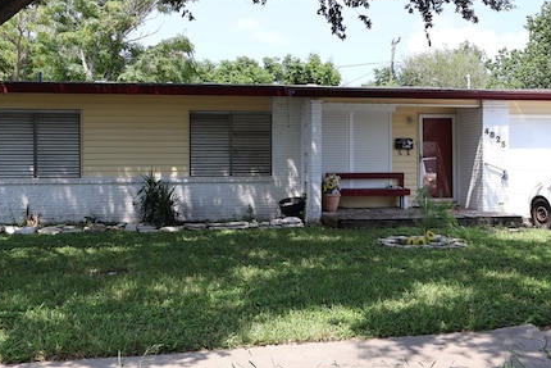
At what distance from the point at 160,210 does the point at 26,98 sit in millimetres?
3629

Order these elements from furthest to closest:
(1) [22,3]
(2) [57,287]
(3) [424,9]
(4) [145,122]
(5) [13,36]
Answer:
(5) [13,36]
(4) [145,122]
(3) [424,9]
(1) [22,3]
(2) [57,287]

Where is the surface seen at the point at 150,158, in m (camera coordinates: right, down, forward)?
(-2.72, -0.57, 13.05)

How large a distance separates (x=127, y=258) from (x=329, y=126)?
660 cm

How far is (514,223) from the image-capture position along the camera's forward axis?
12556 mm

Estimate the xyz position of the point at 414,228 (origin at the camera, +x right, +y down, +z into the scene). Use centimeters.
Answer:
(268, 86, 1151)

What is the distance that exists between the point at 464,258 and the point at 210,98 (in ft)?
22.4

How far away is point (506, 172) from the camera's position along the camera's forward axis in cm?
1392

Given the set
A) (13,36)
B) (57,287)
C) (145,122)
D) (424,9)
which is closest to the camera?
(57,287)

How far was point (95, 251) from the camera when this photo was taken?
937 cm

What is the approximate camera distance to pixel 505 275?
7463mm

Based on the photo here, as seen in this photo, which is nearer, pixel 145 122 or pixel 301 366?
pixel 301 366

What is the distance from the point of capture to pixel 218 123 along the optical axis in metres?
13.4

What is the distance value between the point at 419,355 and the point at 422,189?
822 centimetres

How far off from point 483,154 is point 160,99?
24.7ft

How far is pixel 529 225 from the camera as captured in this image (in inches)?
497

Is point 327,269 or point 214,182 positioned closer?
point 327,269

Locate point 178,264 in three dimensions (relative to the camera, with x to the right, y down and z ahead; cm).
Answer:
(-132, 110, 826)

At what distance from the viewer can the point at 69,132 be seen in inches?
502

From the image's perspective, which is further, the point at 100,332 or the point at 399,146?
the point at 399,146

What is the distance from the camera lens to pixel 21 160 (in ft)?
41.0

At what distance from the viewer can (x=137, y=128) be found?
13013mm

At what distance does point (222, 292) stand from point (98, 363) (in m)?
2.08
